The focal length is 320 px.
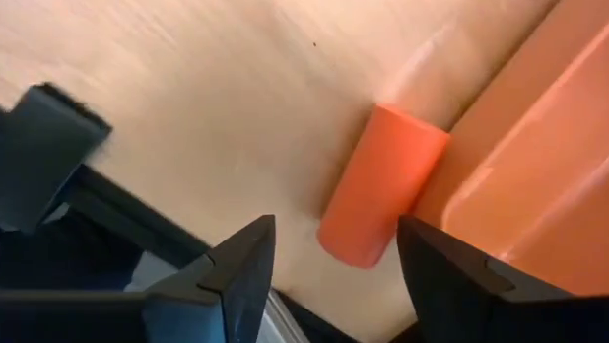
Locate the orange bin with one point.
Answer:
(541, 179)

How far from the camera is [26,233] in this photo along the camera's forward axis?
4.82 inches

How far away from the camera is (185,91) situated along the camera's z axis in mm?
114

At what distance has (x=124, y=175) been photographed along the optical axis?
0.124m

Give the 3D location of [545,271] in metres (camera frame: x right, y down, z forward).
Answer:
(0.115, 0.048, 0.150)

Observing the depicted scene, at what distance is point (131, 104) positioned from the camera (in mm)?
113

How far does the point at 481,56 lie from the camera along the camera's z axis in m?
0.123

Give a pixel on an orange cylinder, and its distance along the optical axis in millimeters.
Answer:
(381, 185), 114 millimeters

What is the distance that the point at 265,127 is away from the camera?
0.405ft

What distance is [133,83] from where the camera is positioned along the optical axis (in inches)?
4.34

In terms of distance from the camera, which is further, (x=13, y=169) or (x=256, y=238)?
(x=13, y=169)

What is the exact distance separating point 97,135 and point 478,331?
12.7 centimetres

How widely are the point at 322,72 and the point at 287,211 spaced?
0.060m

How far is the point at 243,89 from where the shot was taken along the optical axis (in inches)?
4.58

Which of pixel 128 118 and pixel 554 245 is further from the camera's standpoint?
pixel 554 245

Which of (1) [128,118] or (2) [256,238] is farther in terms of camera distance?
(1) [128,118]

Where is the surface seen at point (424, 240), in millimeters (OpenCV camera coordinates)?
(32, 18, 84)

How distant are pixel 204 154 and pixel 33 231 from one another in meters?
0.072

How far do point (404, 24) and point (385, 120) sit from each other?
0.120 feet
